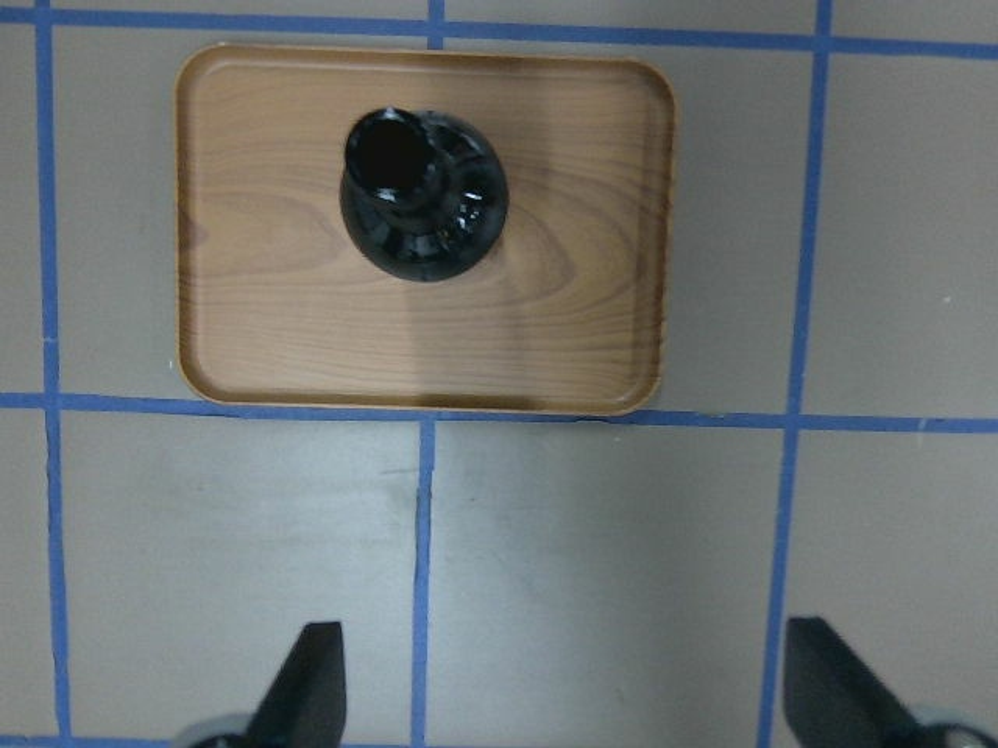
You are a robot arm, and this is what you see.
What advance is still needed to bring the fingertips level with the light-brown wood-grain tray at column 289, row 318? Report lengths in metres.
Roughly 0.31 m.
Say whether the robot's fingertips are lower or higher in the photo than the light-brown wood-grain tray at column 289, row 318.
Lower.
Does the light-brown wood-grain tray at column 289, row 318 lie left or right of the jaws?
Left.
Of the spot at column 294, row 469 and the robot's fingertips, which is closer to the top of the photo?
The spot at column 294, row 469.
